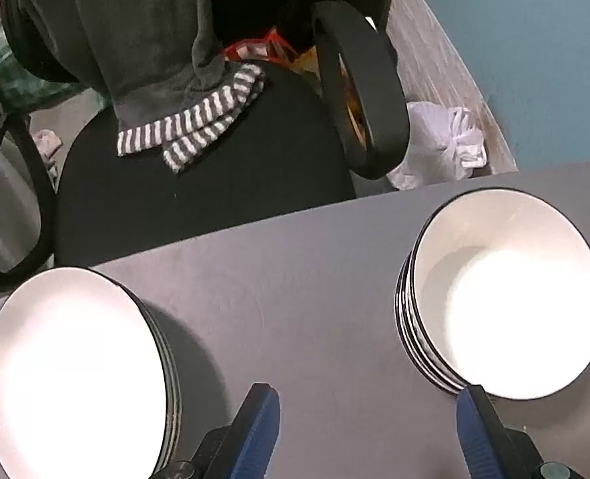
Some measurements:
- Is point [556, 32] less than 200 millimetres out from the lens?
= No.
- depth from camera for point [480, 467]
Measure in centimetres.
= 7.8
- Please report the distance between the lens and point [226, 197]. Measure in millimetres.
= 544
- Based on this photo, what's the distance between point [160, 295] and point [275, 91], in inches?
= 16.0
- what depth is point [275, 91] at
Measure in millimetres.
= 586
